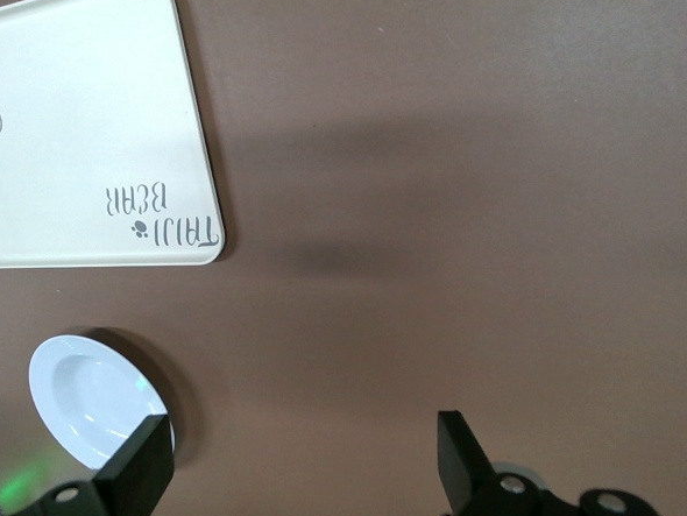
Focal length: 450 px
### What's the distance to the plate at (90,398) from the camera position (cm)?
58.4 cm

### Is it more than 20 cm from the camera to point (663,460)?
Yes

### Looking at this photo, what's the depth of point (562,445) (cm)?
41.1 cm

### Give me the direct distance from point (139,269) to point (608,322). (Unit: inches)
18.1 in

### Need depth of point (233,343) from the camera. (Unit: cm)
49.0 cm

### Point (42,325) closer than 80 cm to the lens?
Yes

